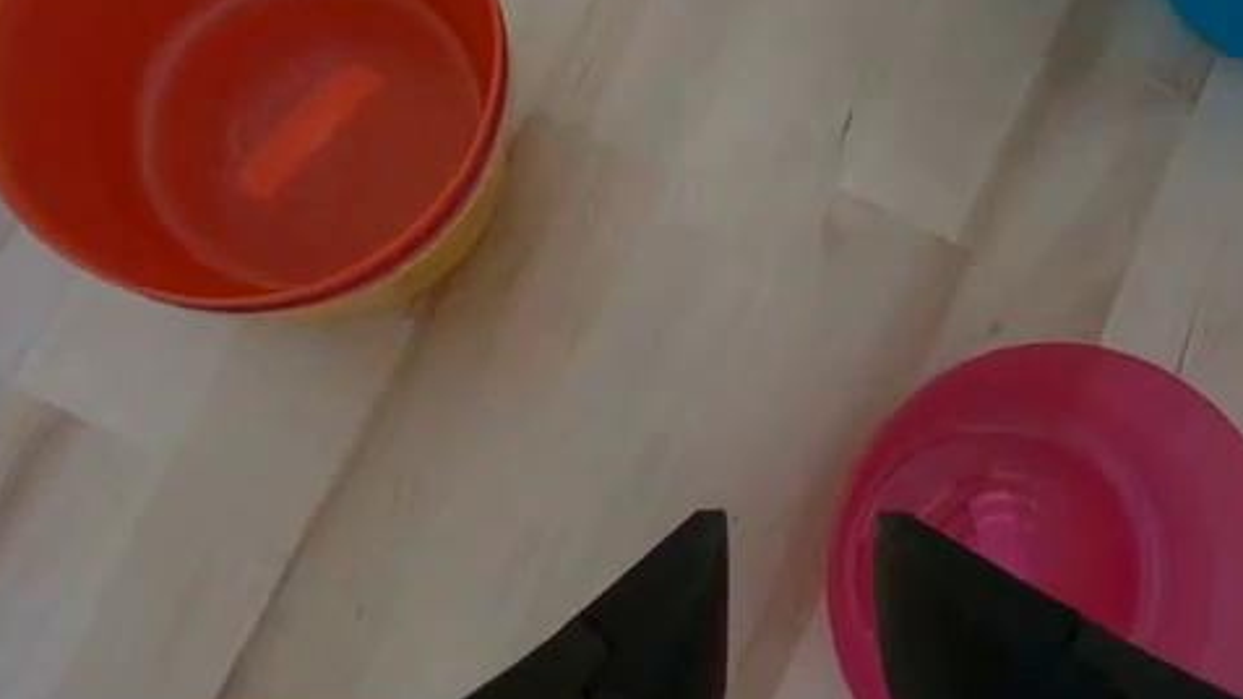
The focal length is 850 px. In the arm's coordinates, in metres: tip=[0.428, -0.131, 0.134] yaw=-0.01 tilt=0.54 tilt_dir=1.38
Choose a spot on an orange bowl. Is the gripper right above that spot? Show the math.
Orange bowl: at (233, 87)
Going straight down, the gripper lands at: (718, 562)
Offset right in the picture ≈ -0.136 m
Offset up in the picture ≈ 0.129 m
Picture right, in the arm's axes = (cos(yaw), sin(yaw)) = (cos(-0.01), sin(-0.01)) = (1.000, -0.010)
Picture up, in the arm's axes = (-sin(yaw), cos(yaw)) = (0.010, 1.000)
Move = offset right × picture right + offset up × picture up = -0.136 × (1.000, -0.010) + 0.129 × (0.010, 1.000) = (-0.135, 0.130) m
Goal = tip + move = (0.428, -0.131) + (-0.135, 0.130) = (0.293, -0.001) m
Distance to move = √((-0.135)² + 0.130²) = 0.187 m
Lined up (within 0.02 m)? 0.187 ≥ 0.02, so no
